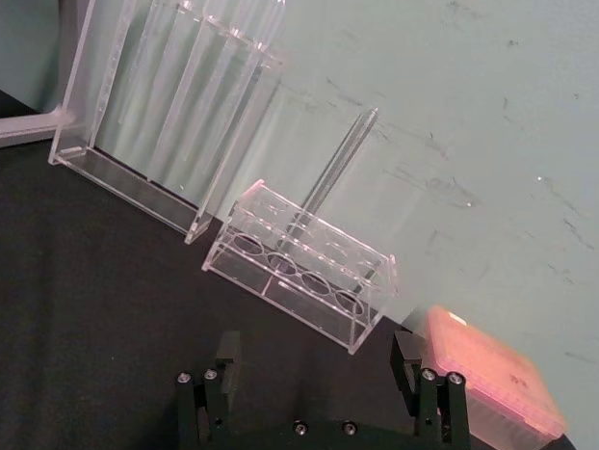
Prompt: Point (121, 78) and point (419, 299): distance?
Options: 15.1 inches | 9.3 inches
Response: 15.1 inches

Prompt: Point (475, 403) and point (564, 151): distance?
Options: 13.2 inches | 9.0 inches | 6.1 inches
Response: 9.0 inches

Prompt: Point (127, 436) and point (441, 172): distance?
Options: 8.8 inches | 12.5 inches
Response: 12.5 inches

Prompt: Depth order question: does point (121, 78) come after point (564, 151) going away from the camera?
Options: No | Yes
Response: Yes

Prompt: Tell me the distance from the viewpoint to point (475, 403).
Options: 7.3 inches | 4.4 inches | 12.2 inches
Response: 12.2 inches

